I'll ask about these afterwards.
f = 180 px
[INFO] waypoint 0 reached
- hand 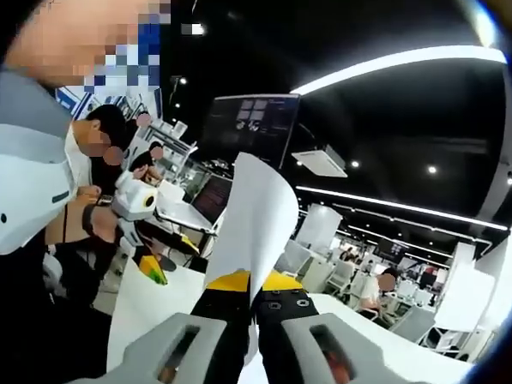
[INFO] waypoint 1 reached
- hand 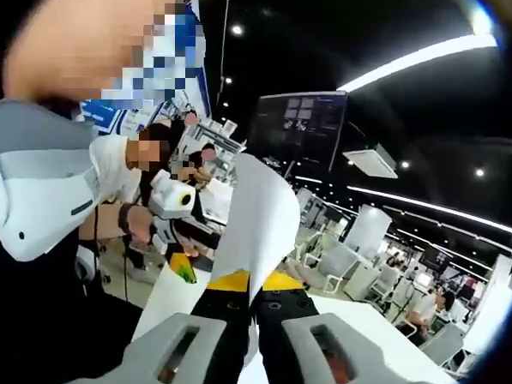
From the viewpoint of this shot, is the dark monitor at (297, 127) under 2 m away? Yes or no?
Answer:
Yes.
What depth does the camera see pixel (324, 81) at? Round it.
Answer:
Around 2.2 m.
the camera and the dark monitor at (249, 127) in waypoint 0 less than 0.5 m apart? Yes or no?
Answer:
No.
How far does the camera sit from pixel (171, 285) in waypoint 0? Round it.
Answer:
Around 0.4 m.
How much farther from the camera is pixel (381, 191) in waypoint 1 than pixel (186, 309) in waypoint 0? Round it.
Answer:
3.9 m.
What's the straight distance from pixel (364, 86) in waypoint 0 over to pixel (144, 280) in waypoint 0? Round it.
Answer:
Around 2.6 m.
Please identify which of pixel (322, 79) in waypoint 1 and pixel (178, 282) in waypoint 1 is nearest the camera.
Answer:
Pixel (178, 282) in waypoint 1.
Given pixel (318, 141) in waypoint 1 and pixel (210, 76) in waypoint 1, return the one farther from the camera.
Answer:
Pixel (210, 76) in waypoint 1.
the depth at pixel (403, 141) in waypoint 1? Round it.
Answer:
Around 2.2 m.
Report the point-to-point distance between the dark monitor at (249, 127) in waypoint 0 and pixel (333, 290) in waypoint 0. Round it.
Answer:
Around 4.0 m.
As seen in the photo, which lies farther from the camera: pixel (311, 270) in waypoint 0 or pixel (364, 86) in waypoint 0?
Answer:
Pixel (311, 270) in waypoint 0.
